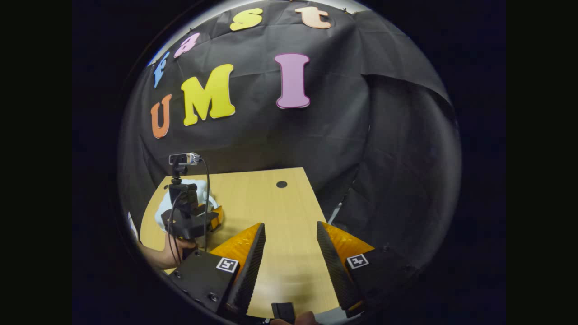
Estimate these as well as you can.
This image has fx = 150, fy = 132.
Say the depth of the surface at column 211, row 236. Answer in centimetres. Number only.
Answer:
47.7
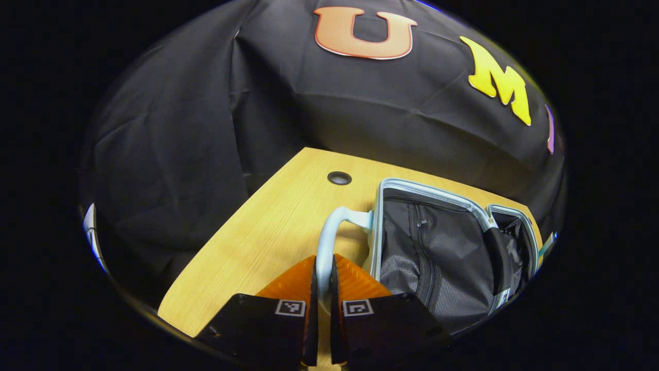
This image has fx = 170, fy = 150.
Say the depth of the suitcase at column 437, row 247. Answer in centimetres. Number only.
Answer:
18.1
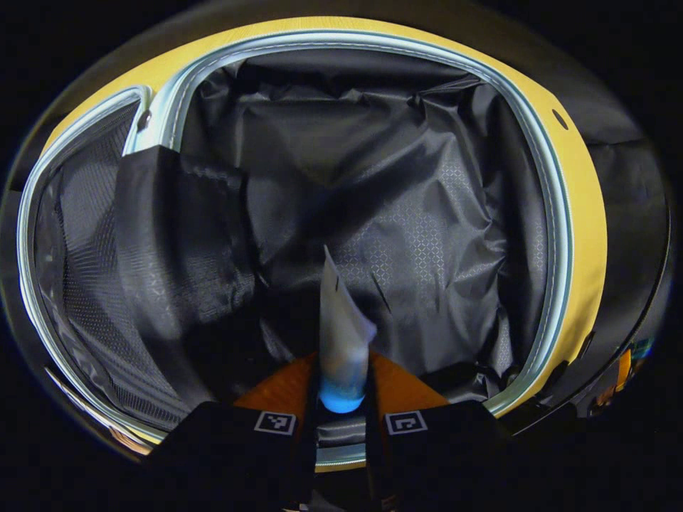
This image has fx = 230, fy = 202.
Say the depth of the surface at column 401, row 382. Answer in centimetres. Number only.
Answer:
9.1
